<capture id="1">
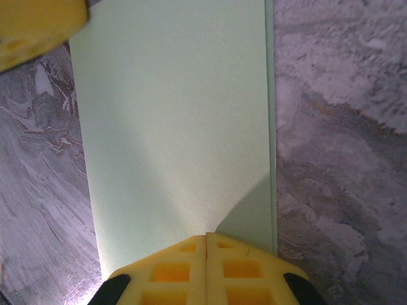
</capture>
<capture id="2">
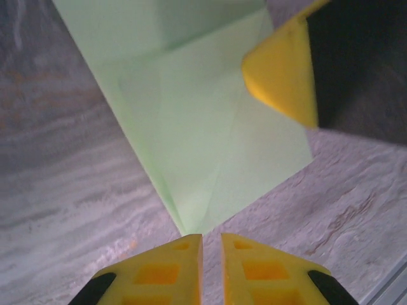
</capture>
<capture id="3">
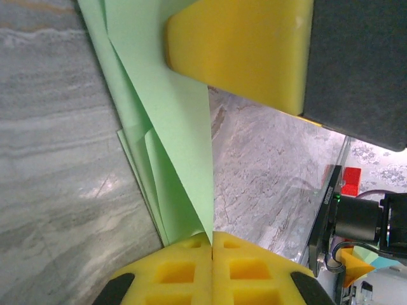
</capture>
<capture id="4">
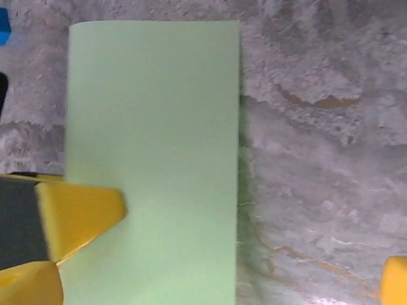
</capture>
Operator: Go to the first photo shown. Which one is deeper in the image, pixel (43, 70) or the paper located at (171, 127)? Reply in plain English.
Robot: Of the paper located at (171, 127) and pixel (43, 70), the one farther from the camera is pixel (43, 70).
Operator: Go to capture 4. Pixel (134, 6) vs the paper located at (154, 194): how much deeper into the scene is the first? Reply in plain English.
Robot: Seen from the camera, pixel (134, 6) lies further off than the paper located at (154, 194) by about 67 mm.
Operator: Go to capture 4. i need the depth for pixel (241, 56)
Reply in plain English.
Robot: The distance from the camera to pixel (241, 56) is 186 mm.
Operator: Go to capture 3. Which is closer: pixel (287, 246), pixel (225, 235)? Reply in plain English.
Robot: Between pixel (287, 246) and pixel (225, 235), the lens is nearest to pixel (225, 235).
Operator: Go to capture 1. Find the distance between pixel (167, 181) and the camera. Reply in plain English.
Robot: The camera sees pixel (167, 181) at a depth of 100 mm.
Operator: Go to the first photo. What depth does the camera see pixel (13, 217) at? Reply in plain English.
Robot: The range from the camera to pixel (13, 217) is 242 mm.
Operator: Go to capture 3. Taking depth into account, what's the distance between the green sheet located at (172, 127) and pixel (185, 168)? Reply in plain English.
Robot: The direct distance between the green sheet located at (172, 127) and pixel (185, 168) works out to 14 mm.
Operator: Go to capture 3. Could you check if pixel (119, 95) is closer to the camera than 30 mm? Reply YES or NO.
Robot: NO
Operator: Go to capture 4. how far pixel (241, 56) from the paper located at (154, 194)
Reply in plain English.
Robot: A straight line from pixel (241, 56) to the paper located at (154, 194) would be 81 mm long.
